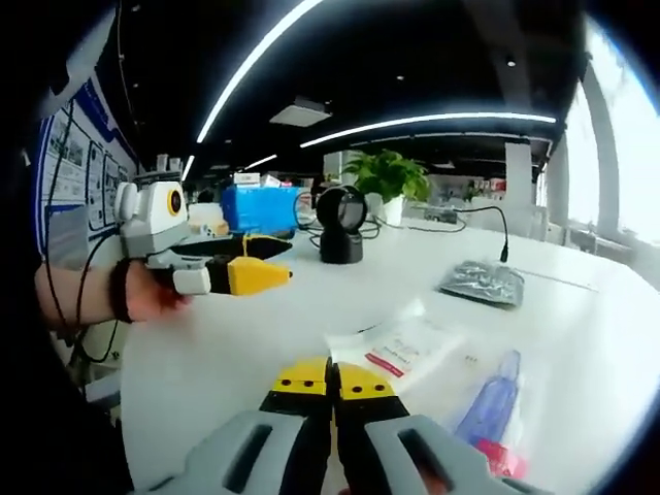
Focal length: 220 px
**Question:** is the spot at pixel (x=476, y=157) closer than 300 in to the camera
Answer in JSON.
**Answer:** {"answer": true}

**Question:** Between the spot at pixel (x=465, y=116) and the spot at pixel (x=213, y=326), which is at greater depth? Answer in JSON.
**Answer:** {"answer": "spot at pixel (x=465, y=116)"}

**Question:** How far off is the spot at pixel (x=345, y=292) from the spot at pixel (x=465, y=116) in inches? A rough figure will do. Answer in JSON.
**Answer:** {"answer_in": 168}

**Question:** Is the gap between the camera and the spot at pixel (x=471, y=373) smaller than 2.2 in? Answer in JSON.
**Answer:** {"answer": false}

**Question:** Does the spot at pixel (x=345, y=292) appear deeper in the image than the spot at pixel (x=524, y=186)? Answer in JSON.
**Answer:** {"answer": false}

**Question:** the depth at the spot at pixel (x=340, y=197) in inches? A rough figure will do. Answer in JSON.
**Answer:** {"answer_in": 15}

**Question:** Report the point-to-point distance between the spot at pixel (x=213, y=326) and the spot at pixel (x=340, y=197). Answer in inches. A rough figure will do. Answer in JSON.
**Answer:** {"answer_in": 11}

